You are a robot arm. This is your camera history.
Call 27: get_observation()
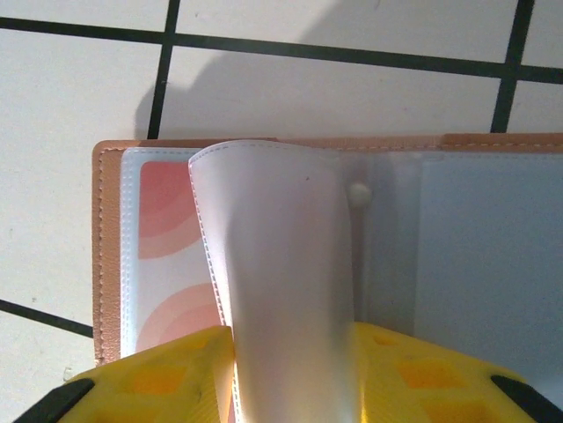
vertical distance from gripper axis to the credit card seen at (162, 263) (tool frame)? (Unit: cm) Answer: 1.0 cm up
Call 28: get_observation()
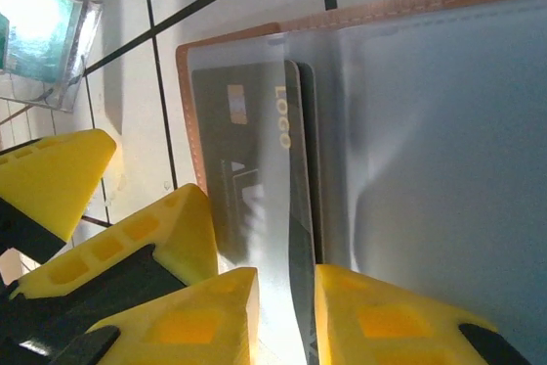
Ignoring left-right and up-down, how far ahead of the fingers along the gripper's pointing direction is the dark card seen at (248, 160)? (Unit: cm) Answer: 3.1 cm
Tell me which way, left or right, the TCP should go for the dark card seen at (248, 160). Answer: left
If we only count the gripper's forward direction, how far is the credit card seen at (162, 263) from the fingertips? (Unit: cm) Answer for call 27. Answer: 2.3 cm
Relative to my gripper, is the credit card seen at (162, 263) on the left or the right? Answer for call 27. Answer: left
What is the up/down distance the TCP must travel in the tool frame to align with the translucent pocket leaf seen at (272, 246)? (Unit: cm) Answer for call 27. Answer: 2.6 cm up
